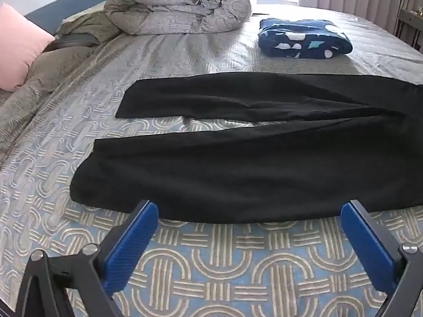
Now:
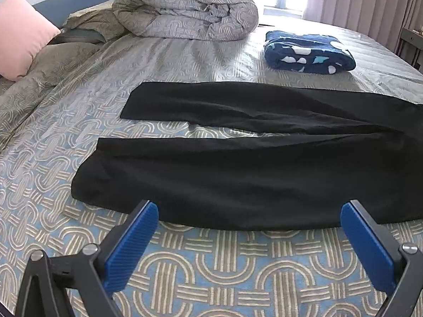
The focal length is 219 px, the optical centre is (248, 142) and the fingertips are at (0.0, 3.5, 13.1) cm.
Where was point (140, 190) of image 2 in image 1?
[135, 188]
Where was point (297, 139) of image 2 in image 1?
[294, 127]
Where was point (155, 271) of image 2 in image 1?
[152, 268]
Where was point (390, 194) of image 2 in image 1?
[393, 179]
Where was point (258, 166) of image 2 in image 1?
[253, 156]
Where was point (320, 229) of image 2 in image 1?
[319, 218]
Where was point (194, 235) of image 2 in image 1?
[189, 230]
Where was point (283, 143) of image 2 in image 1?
[279, 131]
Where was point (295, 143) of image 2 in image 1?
[292, 130]
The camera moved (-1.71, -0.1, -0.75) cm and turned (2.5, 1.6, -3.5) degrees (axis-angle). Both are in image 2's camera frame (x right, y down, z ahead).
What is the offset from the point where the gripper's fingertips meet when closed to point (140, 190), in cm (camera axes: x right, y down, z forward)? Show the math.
Same point in image 1: (135, 188)
Lens distortion: too large to triangulate
Depth ≈ 25.4 cm
Right of the camera ≈ -14.1 cm
Down from the camera ≈ 6.2 cm
Offset = (right, down, depth) − fingertips = (-14.1, 6.2, 25.4) − (0.0, 3.5, 13.1) = (-14.1, 2.7, 12.3) cm
Between the fingers? no
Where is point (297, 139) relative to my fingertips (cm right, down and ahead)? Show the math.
Same point in image 1: (294, 127)
Lens distortion: small
Without the rotation = (294, 127) rotated by (-2.5, -1.6, 3.5) degrees = (288, 139)
Shift in x = 288 − 297 = -9 px, too small to triangulate
Depth ≈ 34.4 cm
Right of the camera = (x − centre x) × depth / focal length = (297 − 248) × 34.4 / 219 = 7.7 cm
Down from the camera = (y − centre y) × depth / focal length = (139 − 142) × 34.4 / 219 = -0.5 cm
Offset = (right, down, depth) − fingertips = (7.7, -0.5, 34.4) − (0.0, 3.5, 13.1) = (7.7, -4.0, 21.3) cm
Between the fingers? no
